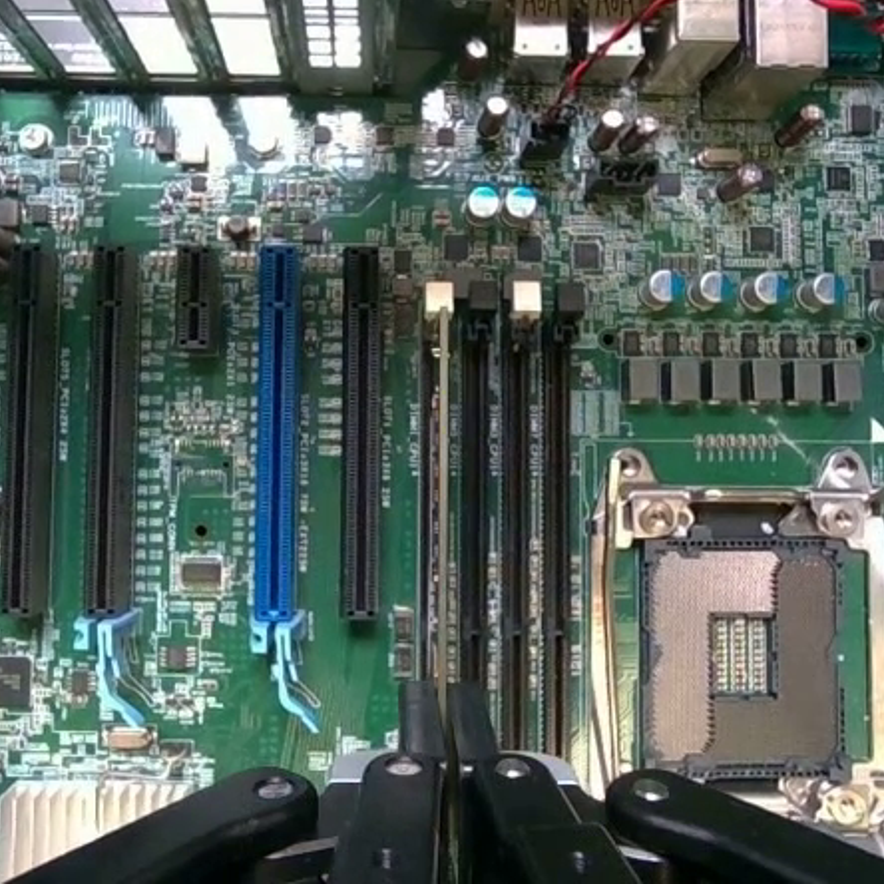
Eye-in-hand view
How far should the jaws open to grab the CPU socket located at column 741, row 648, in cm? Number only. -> 4.9
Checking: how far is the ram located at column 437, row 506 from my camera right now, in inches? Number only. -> 7.8
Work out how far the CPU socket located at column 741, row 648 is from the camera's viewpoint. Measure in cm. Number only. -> 19.6
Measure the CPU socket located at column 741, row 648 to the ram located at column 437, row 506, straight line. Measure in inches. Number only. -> 3.3
